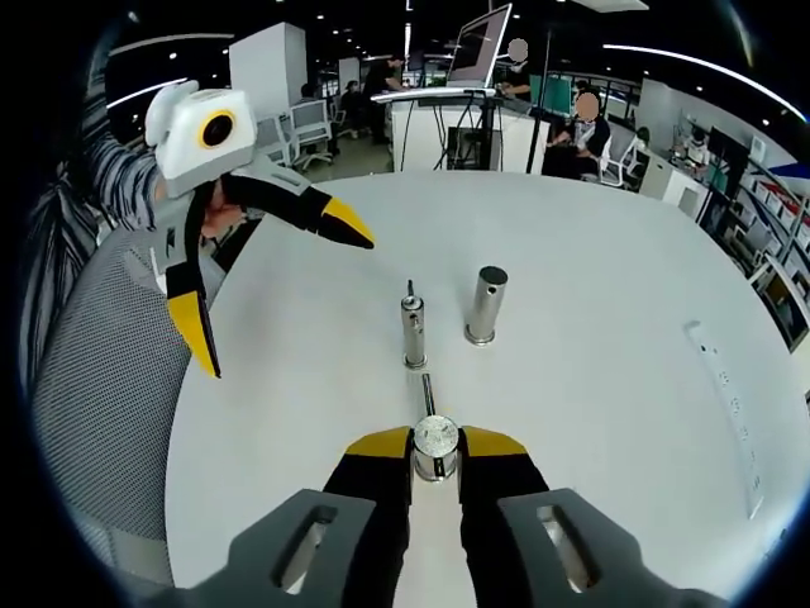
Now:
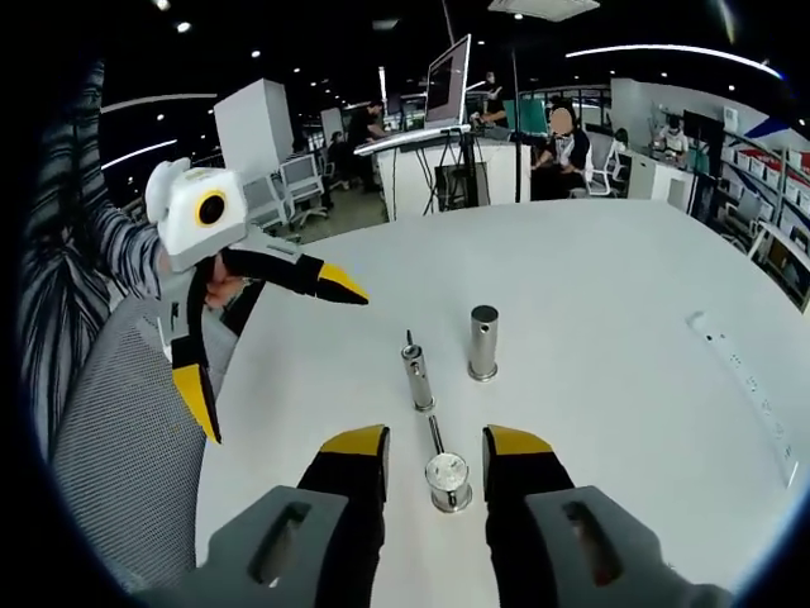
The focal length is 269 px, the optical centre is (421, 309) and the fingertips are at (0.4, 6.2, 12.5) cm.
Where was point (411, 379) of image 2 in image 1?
[407, 332]
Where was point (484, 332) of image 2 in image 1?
[491, 294]
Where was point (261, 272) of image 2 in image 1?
[261, 203]
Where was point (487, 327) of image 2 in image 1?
[495, 289]
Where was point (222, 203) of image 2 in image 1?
[229, 123]
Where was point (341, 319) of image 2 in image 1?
[341, 262]
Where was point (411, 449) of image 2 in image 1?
[400, 406]
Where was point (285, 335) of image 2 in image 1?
[281, 272]
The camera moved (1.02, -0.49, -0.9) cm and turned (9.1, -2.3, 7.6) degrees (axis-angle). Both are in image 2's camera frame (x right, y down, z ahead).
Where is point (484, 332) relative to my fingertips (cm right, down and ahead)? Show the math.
Match in image 1: (491, 294)
Lens distortion: small
Without the rotation = (491, 294) rotated by (-9.1, 2.3, -7.6) degrees = (503, 327)
Shift in x = 503 - 484 = 19 px
Pixels from centre = 503 - 421 = 82 px
Depth = (focal length · move right - pixels from centre · move ahead) / shift = (269 · 1.02 - 82 · (-0.9)) / 19 = (274.38 - (-73.8)) / 19 = 348.18 / 19 = 18.3 cm
Right of the camera = (x - centre x) · depth / focal length = (484 - 421) · 18.3 / 269 = 4.3 cm
Down from the camera = (y - centre y) · depth / focal length = (332 - 309) · 18.3 / 269 = 1.6 cm
Offset = (right, down, depth) - fingertips = (4.3, 1.6, 18.3) - (0.4, 6.2, 12.5) = (3.9, -4.6, 5.8) cm
If I closed now, would that point be between the fingertips? no
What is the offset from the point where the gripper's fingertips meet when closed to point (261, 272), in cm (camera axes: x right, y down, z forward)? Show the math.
Match in image 1: (261, 203)
Lens distortion: too large to triangulate
Depth by eye ≈ 19.8 cm
Right of the camera ≈ -13.6 cm
Down from the camera ≈ -3.1 cm
Offset = (right, down, depth) - fingertips = (-13.6, -3.1, 19.8) - (0.4, 6.2, 12.5) = (-14.0, -9.3, 7.3) cm
If I closed now, would that point be between the fingertips? no
